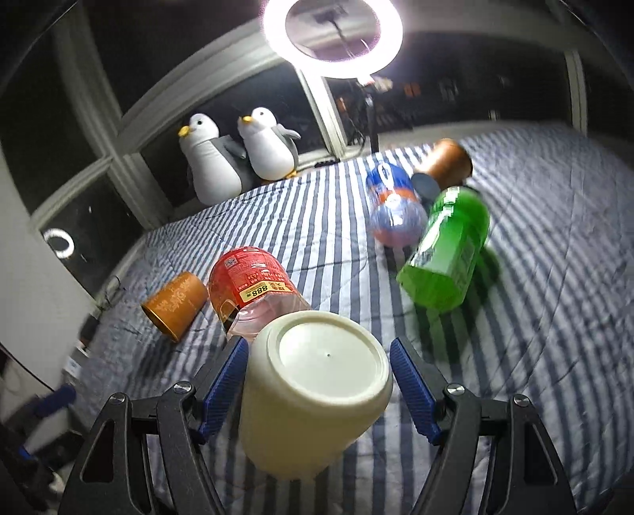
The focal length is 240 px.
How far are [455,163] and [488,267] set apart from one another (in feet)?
0.54

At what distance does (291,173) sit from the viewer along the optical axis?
0.61 meters

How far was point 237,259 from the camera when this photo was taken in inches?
8.79

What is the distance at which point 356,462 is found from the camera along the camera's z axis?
139 millimetres

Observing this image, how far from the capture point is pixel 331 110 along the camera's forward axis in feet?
1.73

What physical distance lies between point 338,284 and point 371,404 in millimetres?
186

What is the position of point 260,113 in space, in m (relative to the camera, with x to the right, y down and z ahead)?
(-0.141, -0.393, 0.493)

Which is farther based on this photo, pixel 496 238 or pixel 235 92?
pixel 235 92

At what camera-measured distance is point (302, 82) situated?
477 millimetres

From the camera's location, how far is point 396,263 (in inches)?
10.37

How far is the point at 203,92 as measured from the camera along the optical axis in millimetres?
482

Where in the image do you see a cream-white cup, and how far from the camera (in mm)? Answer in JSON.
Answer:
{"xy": [313, 392], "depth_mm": 87}

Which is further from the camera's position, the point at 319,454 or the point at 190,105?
the point at 190,105

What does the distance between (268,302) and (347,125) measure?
1.936 ft

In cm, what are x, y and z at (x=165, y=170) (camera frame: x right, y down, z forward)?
(-57.3, -39.1, 72.4)

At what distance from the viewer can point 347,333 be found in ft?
0.40

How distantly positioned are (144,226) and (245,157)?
0.56 m

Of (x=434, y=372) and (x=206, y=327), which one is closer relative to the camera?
(x=434, y=372)
